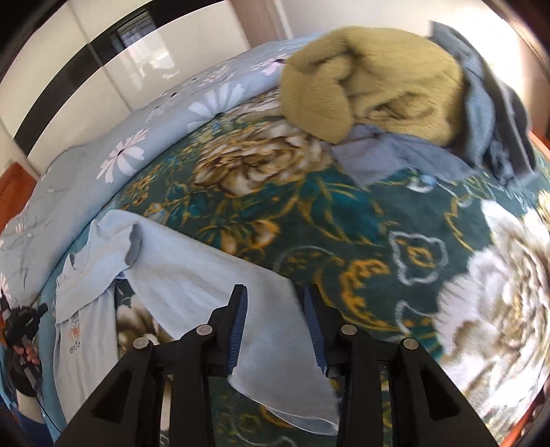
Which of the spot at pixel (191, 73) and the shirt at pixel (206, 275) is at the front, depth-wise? The shirt at pixel (206, 275) is the nearer one.
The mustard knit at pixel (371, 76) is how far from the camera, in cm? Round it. I'd estimate 15 centimetres.
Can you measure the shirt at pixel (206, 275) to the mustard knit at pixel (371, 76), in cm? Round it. Somewhere around 25 centimetres.
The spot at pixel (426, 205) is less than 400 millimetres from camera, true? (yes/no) Yes.
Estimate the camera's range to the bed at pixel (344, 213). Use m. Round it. The camera is 0.18 metres from the bed at pixel (344, 213).
